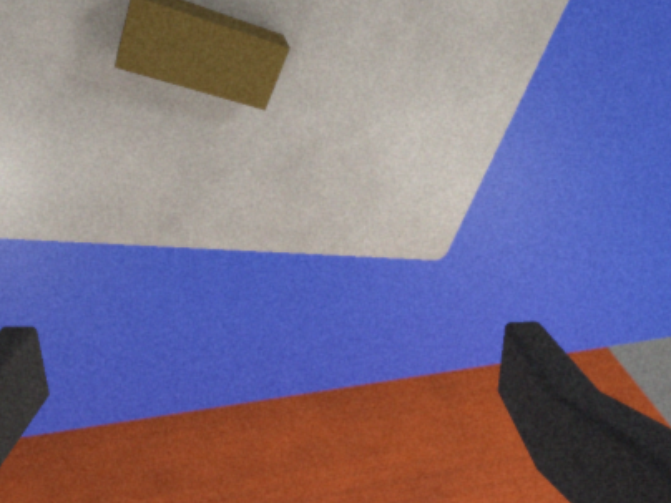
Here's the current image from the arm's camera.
If you stretched a string from the block seen at (200, 48) straight to the surface at (396, 98), how long would it be in meters? Number only. -> 0.139
What depth would a depth sensor at the camera report for the surface at (4, 73) in meters? Number only. -> 0.296
Using depth, how far is the surface at (602, 9) from the surface at (397, 48) in meters? Number only. -> 0.142
For my depth test, please say which of the surface at (225, 253) and the block seen at (200, 48) is the farther object. -> surface at (225, 253)
The surface at (396, 98) nearer to the lens than the surface at (309, 233)? Yes or no? -> yes
How far is the surface at (397, 48) from where the picture was taken in meters? Number only. -> 0.345
